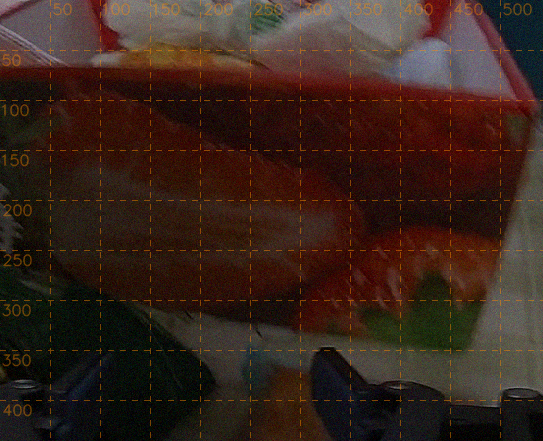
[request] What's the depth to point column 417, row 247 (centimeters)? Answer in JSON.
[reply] {"estimate_cm": 21.9}
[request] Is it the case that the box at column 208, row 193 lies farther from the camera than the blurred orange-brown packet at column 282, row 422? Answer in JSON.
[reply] {"estimate": true}
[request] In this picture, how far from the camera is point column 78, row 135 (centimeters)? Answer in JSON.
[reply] {"estimate_cm": 22.2}
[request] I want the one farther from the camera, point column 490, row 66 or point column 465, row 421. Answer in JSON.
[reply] {"estimate": "point column 490, row 66"}
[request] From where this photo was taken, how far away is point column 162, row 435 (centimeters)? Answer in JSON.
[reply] {"estimate_cm": 20.9}
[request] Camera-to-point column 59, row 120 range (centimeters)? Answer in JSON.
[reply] {"estimate_cm": 22.0}
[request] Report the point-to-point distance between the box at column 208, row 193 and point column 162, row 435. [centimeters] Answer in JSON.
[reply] {"estimate_cm": 10.1}
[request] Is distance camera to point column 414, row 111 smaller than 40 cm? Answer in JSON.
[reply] {"estimate": true}
